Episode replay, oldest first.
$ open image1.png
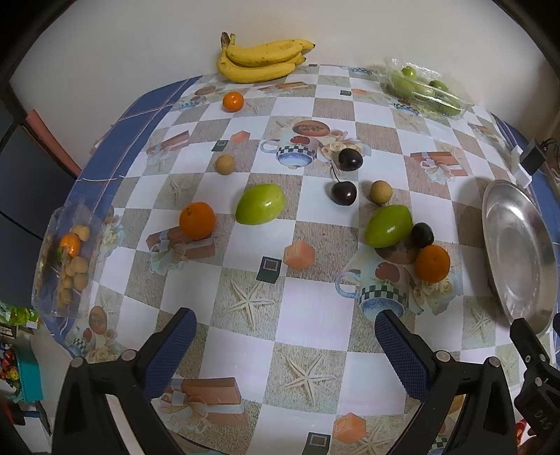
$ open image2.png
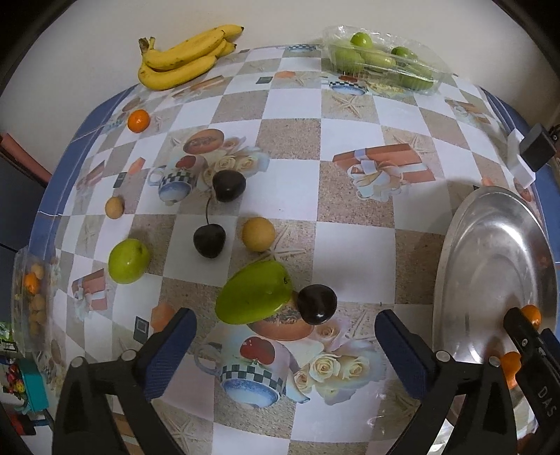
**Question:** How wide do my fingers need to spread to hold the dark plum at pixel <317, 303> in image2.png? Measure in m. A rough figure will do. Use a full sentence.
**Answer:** To fit around the dark plum at pixel <317, 303> in image2.png, the fingers should spread 0.03 meters.

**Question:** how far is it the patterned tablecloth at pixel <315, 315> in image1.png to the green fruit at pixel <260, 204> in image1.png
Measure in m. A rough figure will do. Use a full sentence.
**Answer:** The actual distance between the patterned tablecloth at pixel <315, 315> in image1.png and the green fruit at pixel <260, 204> in image1.png is close to 0.11 meters.

